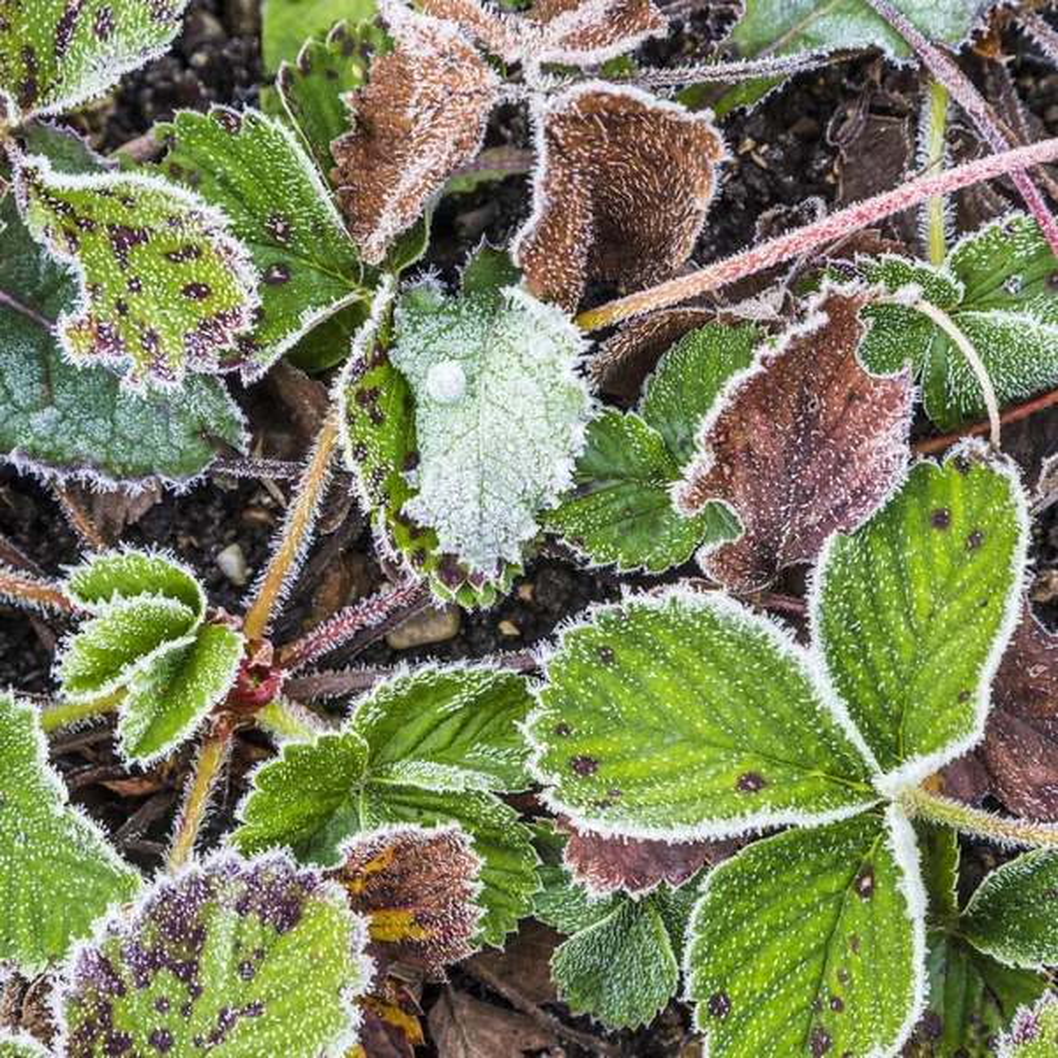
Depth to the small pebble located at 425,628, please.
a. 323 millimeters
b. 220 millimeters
a
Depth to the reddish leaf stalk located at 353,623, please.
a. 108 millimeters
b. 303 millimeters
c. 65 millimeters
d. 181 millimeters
b
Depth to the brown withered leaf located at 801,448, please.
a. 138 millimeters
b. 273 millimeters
b
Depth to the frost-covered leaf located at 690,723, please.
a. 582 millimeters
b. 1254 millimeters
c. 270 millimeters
c
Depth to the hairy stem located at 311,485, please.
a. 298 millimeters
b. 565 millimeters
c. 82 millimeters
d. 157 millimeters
a
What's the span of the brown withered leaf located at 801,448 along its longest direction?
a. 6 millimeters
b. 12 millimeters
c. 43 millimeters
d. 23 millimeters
c
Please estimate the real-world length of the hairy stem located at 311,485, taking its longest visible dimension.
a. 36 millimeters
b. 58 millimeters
b
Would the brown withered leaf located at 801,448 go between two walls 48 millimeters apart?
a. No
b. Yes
b
